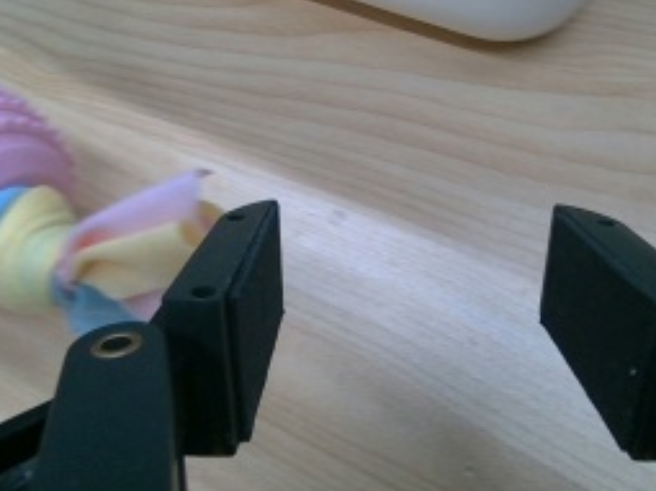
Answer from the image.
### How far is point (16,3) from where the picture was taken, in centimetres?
About 23.8 centimetres

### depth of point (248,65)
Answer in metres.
About 0.206 metres

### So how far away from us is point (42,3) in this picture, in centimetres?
About 23.6 centimetres

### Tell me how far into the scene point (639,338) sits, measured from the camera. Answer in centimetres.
About 7.3 centimetres

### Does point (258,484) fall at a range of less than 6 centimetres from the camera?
Nope

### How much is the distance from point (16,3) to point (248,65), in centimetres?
About 11.1 centimetres

